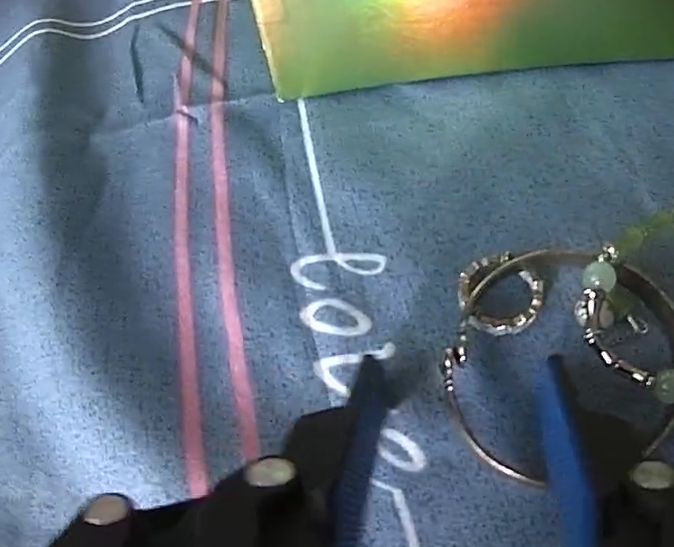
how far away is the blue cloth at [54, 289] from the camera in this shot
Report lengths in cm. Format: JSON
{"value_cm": 16.5}
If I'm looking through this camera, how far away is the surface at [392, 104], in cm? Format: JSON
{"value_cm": 18.4}
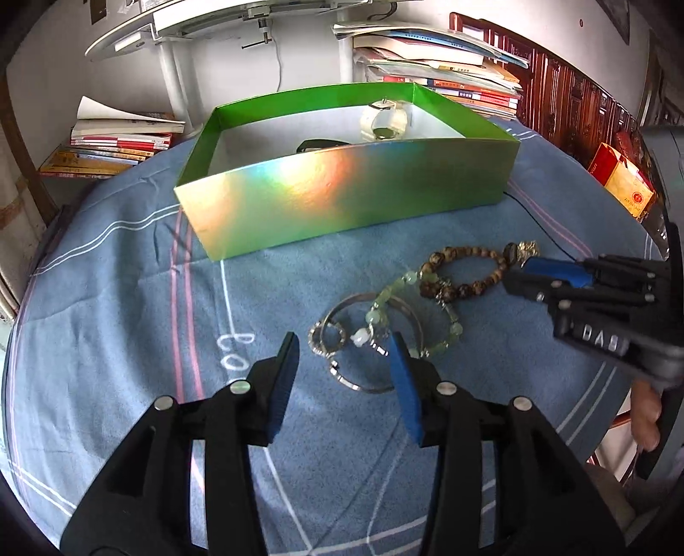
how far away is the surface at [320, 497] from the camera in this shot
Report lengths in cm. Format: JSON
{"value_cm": 9.6}
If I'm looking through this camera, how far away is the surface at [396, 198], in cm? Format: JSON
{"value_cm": 19.2}
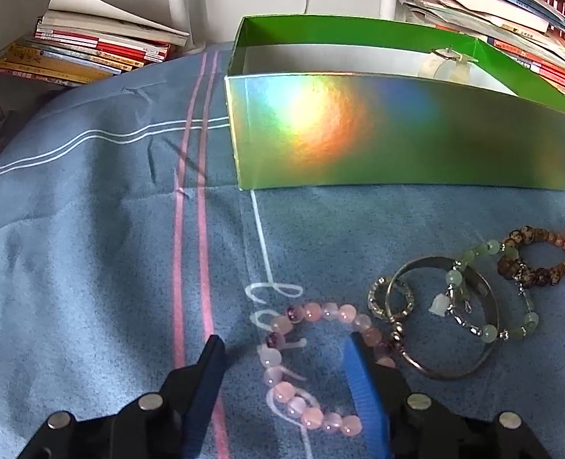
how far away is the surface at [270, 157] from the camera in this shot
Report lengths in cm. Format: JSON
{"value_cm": 17.4}
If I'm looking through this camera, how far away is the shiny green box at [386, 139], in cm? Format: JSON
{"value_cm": 16.7}
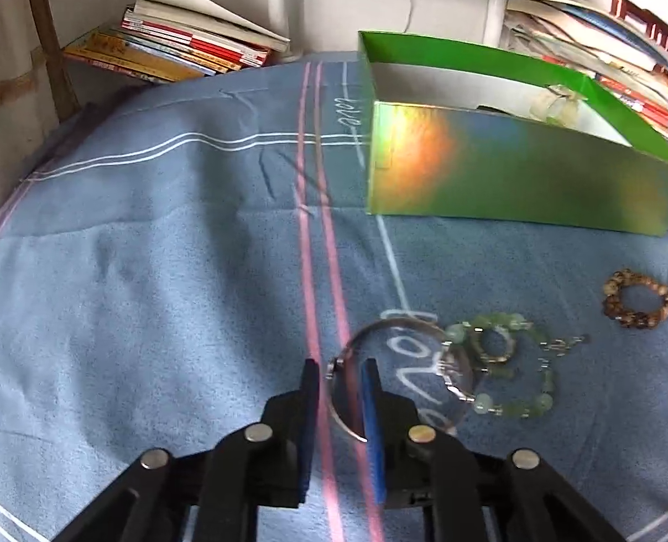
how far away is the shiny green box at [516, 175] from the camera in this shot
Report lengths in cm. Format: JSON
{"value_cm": 17.0}
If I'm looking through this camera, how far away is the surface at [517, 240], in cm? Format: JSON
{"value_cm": 19.0}
